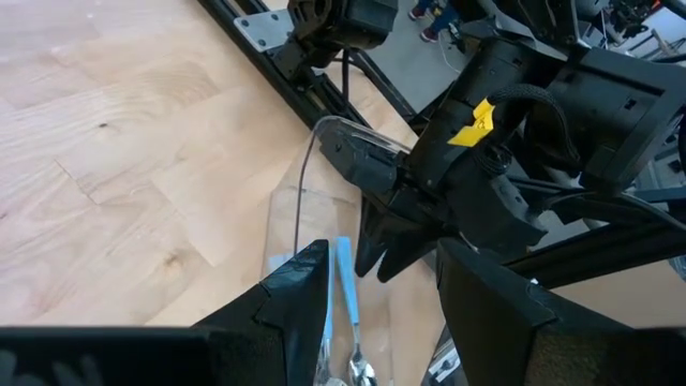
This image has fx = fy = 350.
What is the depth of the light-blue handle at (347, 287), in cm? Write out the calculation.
Physical size: about 8.8 cm
Endpoints: (342, 236), (352, 323)
Size in the image = sqrt((352 - 342)^2 + (323 - 236)^2) = 88 px
Depth = focal length * physical size / size in the image = 350 * 8.8 / 88 = 35.0 cm
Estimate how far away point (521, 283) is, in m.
0.07
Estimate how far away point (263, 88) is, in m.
0.42
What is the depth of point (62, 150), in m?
0.27
